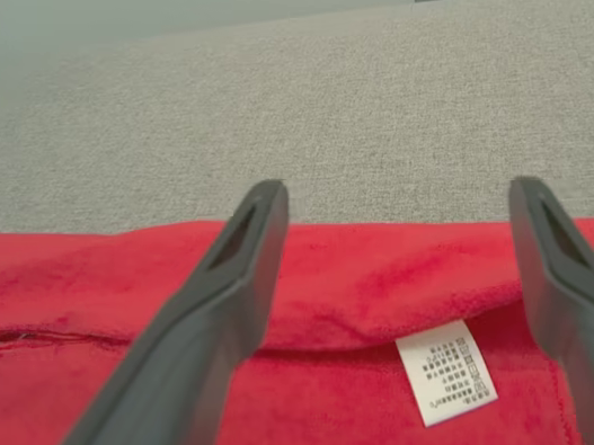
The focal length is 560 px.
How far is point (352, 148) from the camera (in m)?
0.301
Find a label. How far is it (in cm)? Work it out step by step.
Position in the image: (448, 374)
Edges: (430, 329), (462, 413)
Size in pixels = √((462 − 430)² + (413 − 329)²) = 90 px
Real size ≈ 2.9 cm
Distance from the camera = focal length × real size / size in pixels = 560 × 2.9 / 90 = 18.0 cm
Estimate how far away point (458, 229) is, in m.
0.220
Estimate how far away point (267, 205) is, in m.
0.100
